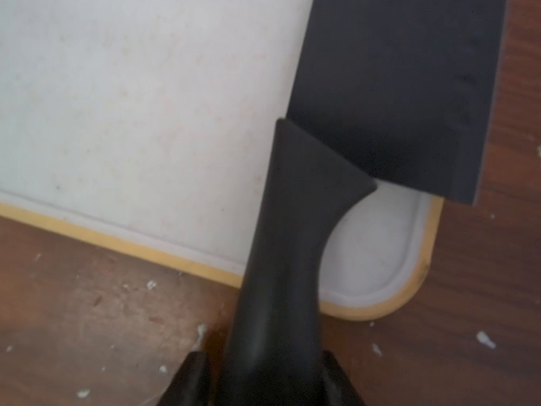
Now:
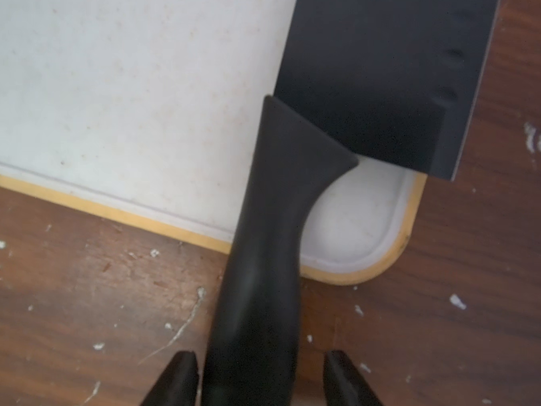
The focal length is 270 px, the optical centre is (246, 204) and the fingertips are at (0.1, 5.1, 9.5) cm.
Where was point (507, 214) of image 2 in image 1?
[530, 241]
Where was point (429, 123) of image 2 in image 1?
[445, 146]
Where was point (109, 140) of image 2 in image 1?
[108, 164]
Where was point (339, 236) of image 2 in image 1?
[353, 266]
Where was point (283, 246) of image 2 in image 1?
[301, 273]
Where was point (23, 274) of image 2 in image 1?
[5, 310]
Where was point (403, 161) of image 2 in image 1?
[422, 184]
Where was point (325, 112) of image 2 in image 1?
[338, 136]
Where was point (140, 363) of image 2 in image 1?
out of view
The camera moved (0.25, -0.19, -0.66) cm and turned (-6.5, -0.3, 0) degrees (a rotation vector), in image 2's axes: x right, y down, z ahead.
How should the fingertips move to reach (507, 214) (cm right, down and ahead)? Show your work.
Match in image 1: (530, 241)
Lens distortion: small
Corrected for the turn = (530, 241) rotated by (6.5, 0.3, 0) degrees = (530, 210)
Shift in x = 530 - 507 = 23 px
Pixels from centre = 530 - 246 = 284 px
Depth = (focal length * move right - pixels from centre * move ahead) / shift = (270 * 0.25 - 284 * (-0.66)) / 23 = (67.5 - (-187.44)) / 23 = 254.94 / 23 = 11.1 cm
Right of the camera = (x - centre x) * depth / focal length = (507 - 246) * 11.1 / 270 = 10.7 cm
Down from the camera = (y - centre y) * depth / focal length = (214 - 204) * 11.1 / 270 = 0.4 cm
From the fingertips = (right, down, depth) - fingertips = (10.7, 0.4, 11.1) - (0.1, 5.1, 9.5) = (10.6, -4.7, 1.6) cm
Between the fingers? no
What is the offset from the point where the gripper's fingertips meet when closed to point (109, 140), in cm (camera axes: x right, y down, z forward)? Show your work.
Match in image 1: (108, 164)
Lens distortion: small
Corrected for the turn = (108, 164) rotated by (6.5, 0.3, 0) degrees = (107, 132)
Shift in y = 132 - 140 = -8 px, too small to triangulate
Estimated depth ~ 10.4 cm
Right of the camera ~ -5.3 cm
Down from the camera ~ -2.3 cm
From the fingertips = (right, down, depth) - fingertips = (-5.3, -2.3, 10.4) - (0.1, 5.1, 9.5) = (-5.4, -7.4, 0.9) cm
Between the fingers? no
